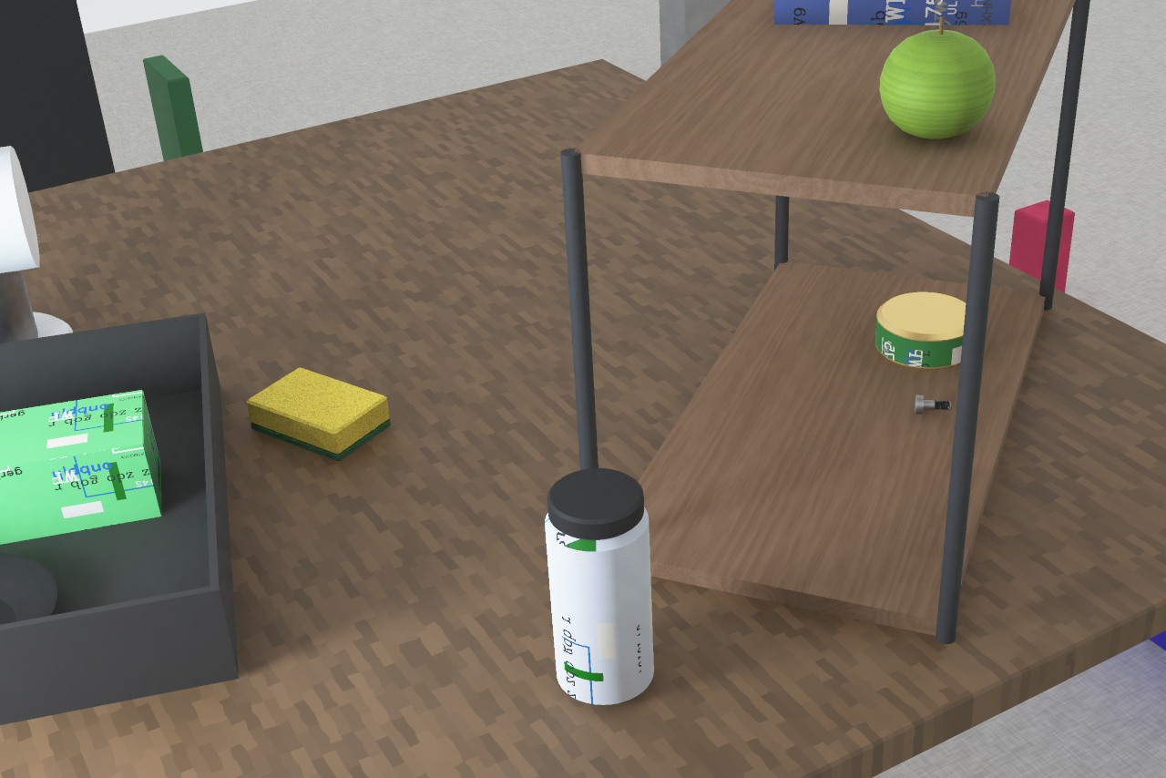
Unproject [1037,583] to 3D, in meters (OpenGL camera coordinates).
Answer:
(0.316, -0.135, -1.033)

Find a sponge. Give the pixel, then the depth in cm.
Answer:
(319, 414), 122.2 cm

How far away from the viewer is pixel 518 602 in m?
1.044

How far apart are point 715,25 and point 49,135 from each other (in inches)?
93.48

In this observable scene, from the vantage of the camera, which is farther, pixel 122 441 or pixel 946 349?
pixel 946 349

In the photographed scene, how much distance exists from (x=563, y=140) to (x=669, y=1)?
7.803 feet

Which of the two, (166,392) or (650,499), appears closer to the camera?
(650,499)

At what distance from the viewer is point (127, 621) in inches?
37.30

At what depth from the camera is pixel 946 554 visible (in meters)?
0.950

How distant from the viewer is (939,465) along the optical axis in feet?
3.742

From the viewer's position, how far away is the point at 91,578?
1.088m

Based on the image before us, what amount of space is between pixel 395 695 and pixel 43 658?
22.4cm

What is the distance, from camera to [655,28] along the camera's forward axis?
4.928m

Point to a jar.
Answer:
(600, 586)

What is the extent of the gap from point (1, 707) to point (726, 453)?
553mm

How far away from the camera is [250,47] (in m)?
4.972

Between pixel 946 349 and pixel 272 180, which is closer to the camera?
pixel 946 349

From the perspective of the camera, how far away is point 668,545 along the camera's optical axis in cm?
107.1

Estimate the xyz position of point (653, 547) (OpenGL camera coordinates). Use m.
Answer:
(0.051, -0.114, -1.070)
